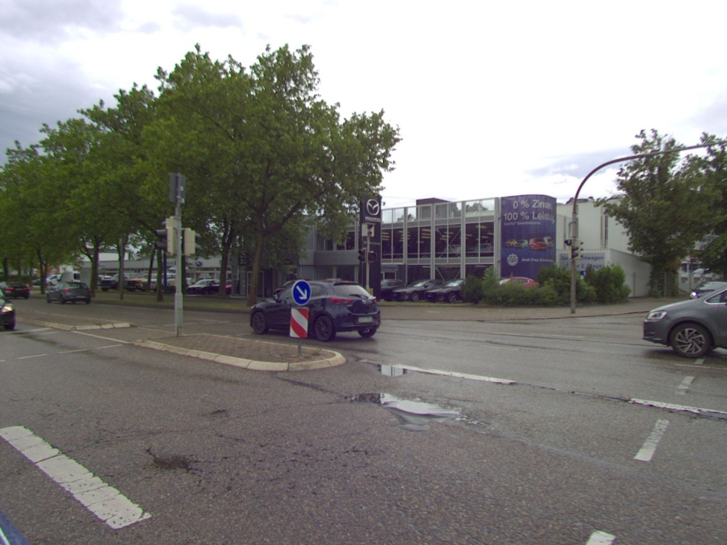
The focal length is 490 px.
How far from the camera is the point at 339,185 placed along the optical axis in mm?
22914

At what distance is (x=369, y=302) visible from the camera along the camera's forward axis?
11077 millimetres

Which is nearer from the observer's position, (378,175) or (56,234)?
(378,175)

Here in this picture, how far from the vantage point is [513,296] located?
73.6 feet

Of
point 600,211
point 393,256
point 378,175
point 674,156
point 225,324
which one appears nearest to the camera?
point 225,324

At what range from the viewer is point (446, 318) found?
20300 mm

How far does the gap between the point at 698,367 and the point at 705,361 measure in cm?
134

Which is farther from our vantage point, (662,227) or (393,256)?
(393,256)

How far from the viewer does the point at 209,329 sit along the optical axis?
1585 cm

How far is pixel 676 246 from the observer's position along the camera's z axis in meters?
30.8

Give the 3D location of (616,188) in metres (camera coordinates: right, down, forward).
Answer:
(17.53, -5.65, 33.33)

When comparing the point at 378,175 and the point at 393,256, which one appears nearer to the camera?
the point at 378,175

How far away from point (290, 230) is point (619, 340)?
83.7 ft

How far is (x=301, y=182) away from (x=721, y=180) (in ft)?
116

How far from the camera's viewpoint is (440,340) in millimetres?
12119

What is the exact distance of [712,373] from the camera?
867cm

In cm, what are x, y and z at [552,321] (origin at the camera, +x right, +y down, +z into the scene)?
(725, 181, 1855)

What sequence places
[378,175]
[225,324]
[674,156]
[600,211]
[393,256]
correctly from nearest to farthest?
[225,324], [378,175], [674,156], [393,256], [600,211]

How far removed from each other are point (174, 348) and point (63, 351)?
2.56m

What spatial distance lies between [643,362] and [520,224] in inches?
913

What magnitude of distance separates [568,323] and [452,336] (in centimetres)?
690

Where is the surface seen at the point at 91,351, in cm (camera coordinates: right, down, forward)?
(-562, 159, 1030)

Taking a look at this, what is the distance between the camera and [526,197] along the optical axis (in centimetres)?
3063
